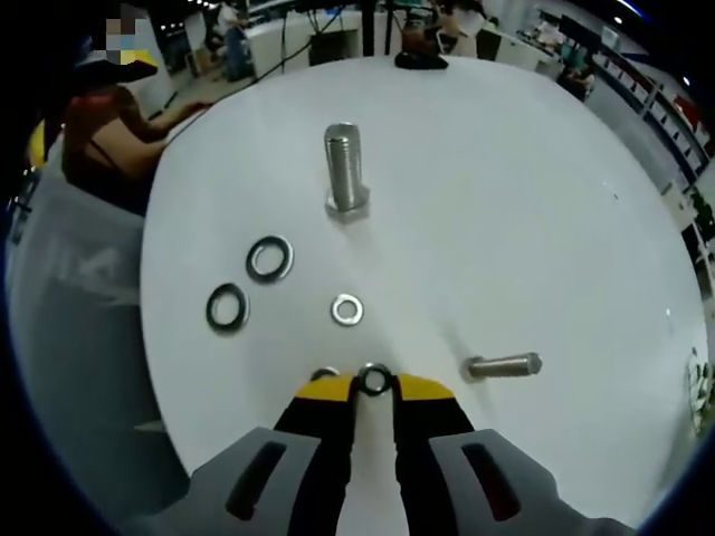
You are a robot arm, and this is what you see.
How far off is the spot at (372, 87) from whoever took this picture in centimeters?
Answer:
25.7 cm
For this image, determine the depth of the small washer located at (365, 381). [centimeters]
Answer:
12.3 cm
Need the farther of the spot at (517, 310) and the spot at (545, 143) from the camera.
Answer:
The spot at (545, 143)
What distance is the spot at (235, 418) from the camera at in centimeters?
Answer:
11.2 cm
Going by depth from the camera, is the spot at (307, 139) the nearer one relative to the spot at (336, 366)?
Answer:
No
